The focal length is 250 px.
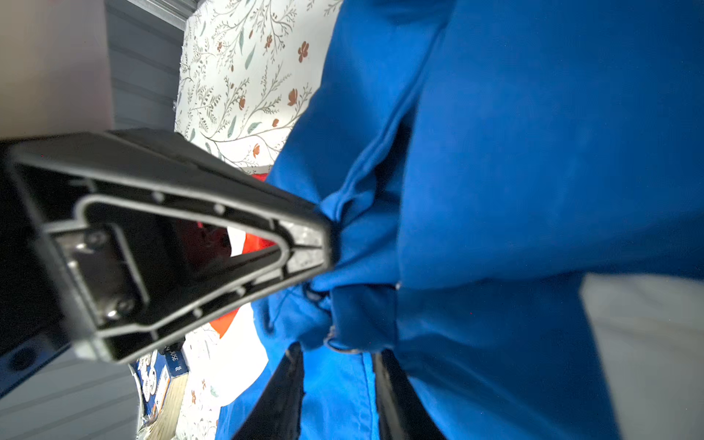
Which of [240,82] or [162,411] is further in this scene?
[162,411]

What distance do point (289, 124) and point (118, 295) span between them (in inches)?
7.87

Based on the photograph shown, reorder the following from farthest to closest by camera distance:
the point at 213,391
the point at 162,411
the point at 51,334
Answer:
the point at 162,411
the point at 213,391
the point at 51,334

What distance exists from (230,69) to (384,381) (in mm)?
391

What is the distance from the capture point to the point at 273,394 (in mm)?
72

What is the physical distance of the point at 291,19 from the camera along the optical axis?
0.250 meters

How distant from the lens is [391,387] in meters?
0.073

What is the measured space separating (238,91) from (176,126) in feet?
0.865

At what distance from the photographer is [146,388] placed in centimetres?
42.3

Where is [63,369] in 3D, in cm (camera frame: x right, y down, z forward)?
(-52.1, 26.7, 45.9)

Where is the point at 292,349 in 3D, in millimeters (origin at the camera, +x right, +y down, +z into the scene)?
(-18, 45, 90)

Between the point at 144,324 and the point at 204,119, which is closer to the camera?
the point at 144,324

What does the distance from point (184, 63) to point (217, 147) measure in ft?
0.854

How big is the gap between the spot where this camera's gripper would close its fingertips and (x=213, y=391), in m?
0.315

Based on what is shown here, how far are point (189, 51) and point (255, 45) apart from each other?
0.264 m

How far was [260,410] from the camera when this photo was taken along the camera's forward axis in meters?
0.067

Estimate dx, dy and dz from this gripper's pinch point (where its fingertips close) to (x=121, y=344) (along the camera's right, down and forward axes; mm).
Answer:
(-67, -15, -22)

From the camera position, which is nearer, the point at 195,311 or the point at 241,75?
the point at 195,311

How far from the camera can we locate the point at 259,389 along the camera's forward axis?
21.7cm

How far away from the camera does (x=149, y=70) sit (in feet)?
1.561

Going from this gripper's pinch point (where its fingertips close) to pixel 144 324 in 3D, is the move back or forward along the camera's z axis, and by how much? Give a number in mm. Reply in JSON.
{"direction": "back", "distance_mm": 22}

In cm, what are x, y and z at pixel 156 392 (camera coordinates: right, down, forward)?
(-29.7, 26.0, 39.1)

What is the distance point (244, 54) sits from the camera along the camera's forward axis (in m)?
0.313

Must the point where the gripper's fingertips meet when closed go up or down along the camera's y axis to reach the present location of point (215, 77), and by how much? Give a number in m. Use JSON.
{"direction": "up", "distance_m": 0.247}

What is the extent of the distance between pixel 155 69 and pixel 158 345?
1.950 ft

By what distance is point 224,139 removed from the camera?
34.0 cm

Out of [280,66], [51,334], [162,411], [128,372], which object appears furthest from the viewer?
[128,372]
